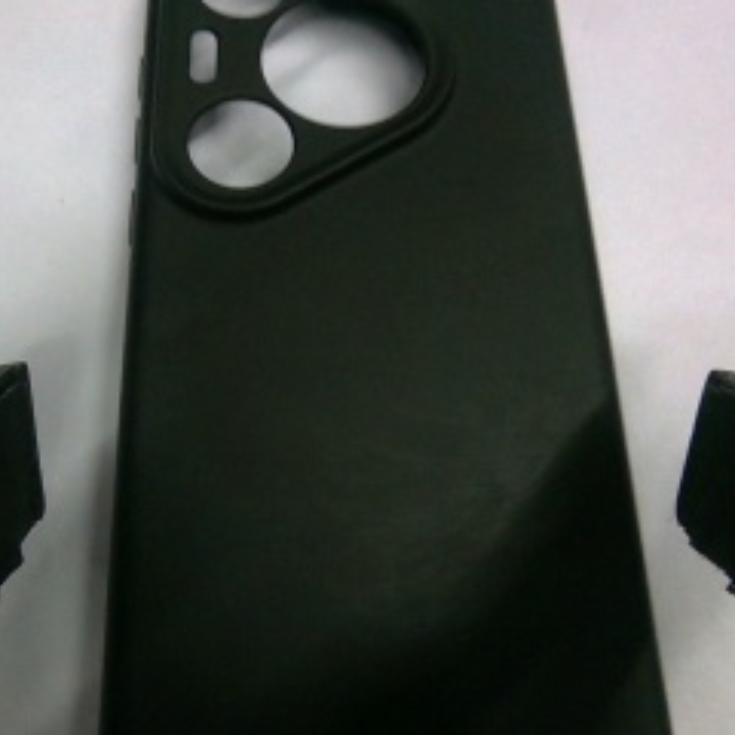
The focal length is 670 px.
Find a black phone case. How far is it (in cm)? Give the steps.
Location: (369, 460)
Endpoints: (127, 367), (610, 367)
Size in pixels = 610 - 127 = 483 px
True size ~ 7.4 cm
Distance = focal length * true size / size in pixels = 670 * 7.4 / 483 = 10.3 cm
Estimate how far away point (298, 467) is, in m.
0.096
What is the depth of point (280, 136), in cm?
12.1
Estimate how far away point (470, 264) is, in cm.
10.6
